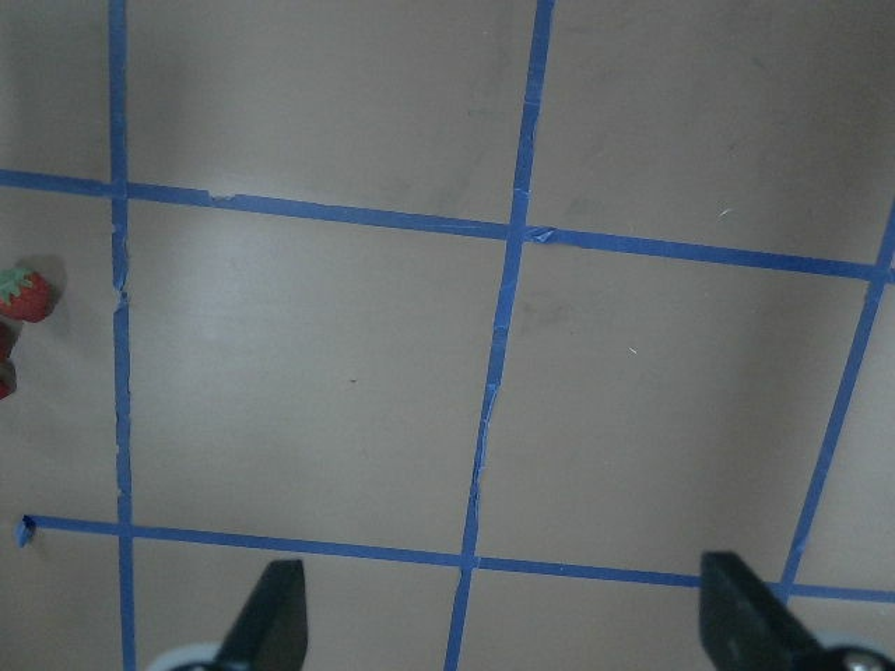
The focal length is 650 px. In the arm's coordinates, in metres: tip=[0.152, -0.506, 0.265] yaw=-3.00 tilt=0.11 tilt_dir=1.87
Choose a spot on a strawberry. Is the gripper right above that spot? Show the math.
Strawberry: at (23, 287)
Where the gripper would land: (464, 340)
Gap right in the image ≈ -0.261 m
Gap up in the image ≈ 0.046 m
Image right, in the arm's axes = (cos(yaw), sin(yaw)) = (cos(-3.00), sin(-3.00)) = (-0.990, -0.141)
Image up, in the arm's axes = (-sin(yaw), cos(yaw)) = (0.141, -0.990)
Move = gap right * image right + gap up * image up = -0.261 * (-0.990, -0.141) + 0.046 * (0.141, -0.990) = (0.265, -0.009) m
New position = tip + move = (0.152, -0.506) + (0.265, -0.009) = (0.417, -0.515) m
Length of the move = sqrt(0.265^2 + (-0.009)^2) = 0.265 m
Lined up (within 0.02 m)? 0.265 >= 0.02, so no
